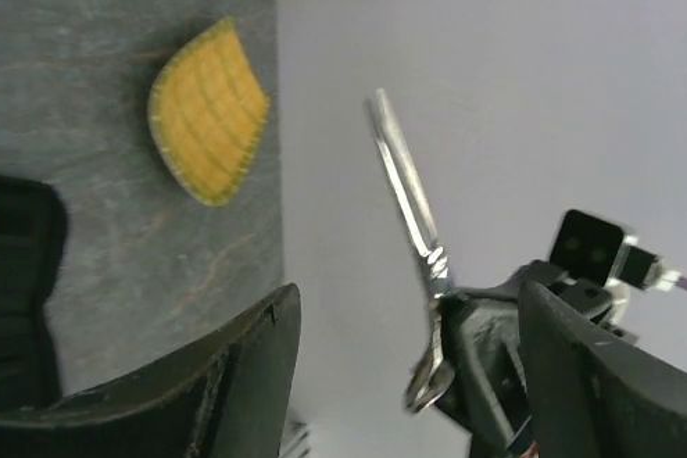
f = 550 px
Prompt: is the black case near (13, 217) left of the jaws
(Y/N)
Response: Y

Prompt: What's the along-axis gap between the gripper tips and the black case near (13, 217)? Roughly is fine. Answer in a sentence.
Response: The approach depth from the fingertips to the black case near (13, 217) is about 0.18 m.

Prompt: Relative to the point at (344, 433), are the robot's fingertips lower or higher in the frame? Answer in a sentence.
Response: In the frame, the robot's fingertips appear higher than the point at (344, 433).

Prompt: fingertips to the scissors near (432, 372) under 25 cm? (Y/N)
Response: Y

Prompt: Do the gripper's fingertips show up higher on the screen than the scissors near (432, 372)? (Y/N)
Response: Y.

